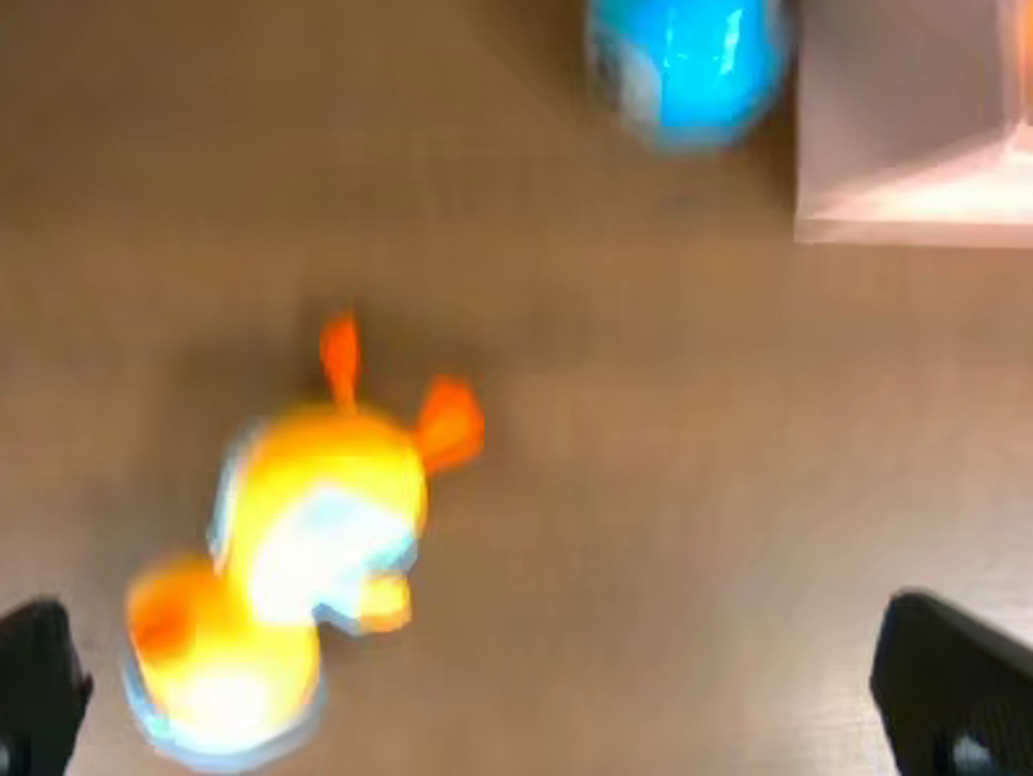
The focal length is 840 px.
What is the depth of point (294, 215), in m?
0.265
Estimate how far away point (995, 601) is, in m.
0.274
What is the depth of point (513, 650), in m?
0.266
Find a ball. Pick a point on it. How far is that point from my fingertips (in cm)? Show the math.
Where the fingertips would meet: at (476, 641), depth ≈ 9.5 cm
Ball: at (694, 21), depth ≈ 21.7 cm
Ahead = object depth − fingertip depth = 21.7 − 9.5 = 12.2 cm
Right of the fingertips ≈ 5.5 cm
Down from the fingertips ≈ -11.8 cm
Straight-line distance = √(ahead² + right² + down²) = √(12.2² + 5.5² + (-11.8)²) = 17.8 cm
